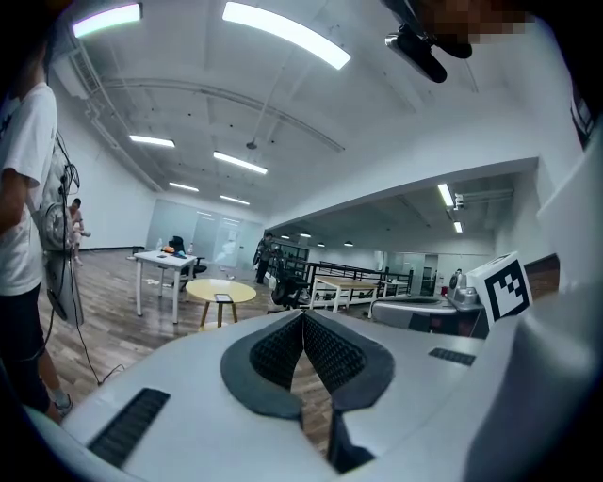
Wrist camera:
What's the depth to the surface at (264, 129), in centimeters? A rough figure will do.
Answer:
266 centimeters
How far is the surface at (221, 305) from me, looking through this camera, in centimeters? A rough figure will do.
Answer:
101 centimeters
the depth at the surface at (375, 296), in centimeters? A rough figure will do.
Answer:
288 centimeters
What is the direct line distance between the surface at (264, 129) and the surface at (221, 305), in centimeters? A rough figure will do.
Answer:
346 centimeters
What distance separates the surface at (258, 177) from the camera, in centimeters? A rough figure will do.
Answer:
500 centimeters
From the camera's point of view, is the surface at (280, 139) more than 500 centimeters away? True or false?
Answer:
false
